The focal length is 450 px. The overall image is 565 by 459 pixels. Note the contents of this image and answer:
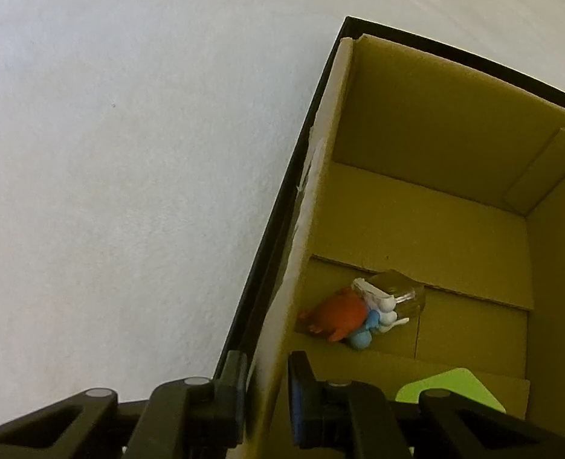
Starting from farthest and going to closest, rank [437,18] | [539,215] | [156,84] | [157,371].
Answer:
1. [437,18]
2. [156,84]
3. [539,215]
4. [157,371]

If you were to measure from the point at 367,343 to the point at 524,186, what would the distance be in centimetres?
13.9

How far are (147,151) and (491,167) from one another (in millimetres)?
211

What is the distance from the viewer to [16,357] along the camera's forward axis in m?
0.211

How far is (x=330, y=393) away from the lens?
102 millimetres

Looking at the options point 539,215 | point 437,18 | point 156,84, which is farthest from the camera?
point 437,18

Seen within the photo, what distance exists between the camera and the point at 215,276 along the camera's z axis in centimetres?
24.2

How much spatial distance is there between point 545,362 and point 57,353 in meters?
0.265

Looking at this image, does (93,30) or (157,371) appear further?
(93,30)

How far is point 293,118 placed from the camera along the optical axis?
0.980 feet

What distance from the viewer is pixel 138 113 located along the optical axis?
29.3cm

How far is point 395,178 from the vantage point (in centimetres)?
26.9

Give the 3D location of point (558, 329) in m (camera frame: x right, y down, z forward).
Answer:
(0.148, 0.051, 0.205)

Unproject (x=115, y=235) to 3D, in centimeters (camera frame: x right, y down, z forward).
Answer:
(-9.6, 0.3, 24.9)

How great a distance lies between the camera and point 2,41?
330mm

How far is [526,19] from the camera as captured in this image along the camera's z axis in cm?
39.8

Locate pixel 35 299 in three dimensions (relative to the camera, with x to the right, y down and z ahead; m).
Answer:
(-0.140, 0.038, 0.227)

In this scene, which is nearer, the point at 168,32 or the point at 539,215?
the point at 539,215

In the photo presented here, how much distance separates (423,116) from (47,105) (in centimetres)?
25.9

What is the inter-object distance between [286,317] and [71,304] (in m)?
0.152

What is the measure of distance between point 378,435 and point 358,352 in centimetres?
14.0

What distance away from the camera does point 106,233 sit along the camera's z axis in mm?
250

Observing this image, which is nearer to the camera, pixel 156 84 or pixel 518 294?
pixel 518 294
